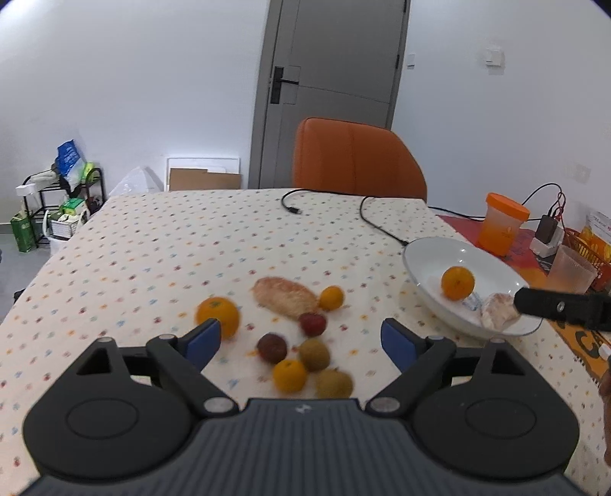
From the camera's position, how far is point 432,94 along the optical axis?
1.24 m

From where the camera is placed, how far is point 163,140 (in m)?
1.48

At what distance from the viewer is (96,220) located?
1.245ft

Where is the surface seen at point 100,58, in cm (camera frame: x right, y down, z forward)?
(-123.5, -119.5, 107.1)

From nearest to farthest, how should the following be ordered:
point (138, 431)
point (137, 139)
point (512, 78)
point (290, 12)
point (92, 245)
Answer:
1. point (138, 431)
2. point (92, 245)
3. point (512, 78)
4. point (290, 12)
5. point (137, 139)

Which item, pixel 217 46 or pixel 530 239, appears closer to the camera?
pixel 530 239

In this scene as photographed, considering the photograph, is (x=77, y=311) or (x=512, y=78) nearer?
(x=77, y=311)

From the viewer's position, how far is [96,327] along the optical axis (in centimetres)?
20.9

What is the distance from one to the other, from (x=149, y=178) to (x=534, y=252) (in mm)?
1794

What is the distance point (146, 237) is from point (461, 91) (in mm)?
1399

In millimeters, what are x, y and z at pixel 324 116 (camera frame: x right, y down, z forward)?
(128, -851, 1603)

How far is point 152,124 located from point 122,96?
29.6cm

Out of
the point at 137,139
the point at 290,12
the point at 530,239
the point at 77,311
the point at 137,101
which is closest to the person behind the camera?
the point at 77,311

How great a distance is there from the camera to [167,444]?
4.3 centimetres

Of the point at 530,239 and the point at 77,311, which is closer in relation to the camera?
the point at 77,311

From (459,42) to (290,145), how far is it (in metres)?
1.17

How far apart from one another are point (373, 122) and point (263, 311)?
5.727 ft

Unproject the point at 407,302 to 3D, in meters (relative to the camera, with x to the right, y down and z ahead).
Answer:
(0.121, 0.056, 0.311)

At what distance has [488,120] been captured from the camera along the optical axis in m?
0.90

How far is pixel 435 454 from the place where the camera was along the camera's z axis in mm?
41

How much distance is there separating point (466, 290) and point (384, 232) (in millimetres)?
187

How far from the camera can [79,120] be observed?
4.069 ft

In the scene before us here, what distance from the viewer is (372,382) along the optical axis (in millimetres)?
211
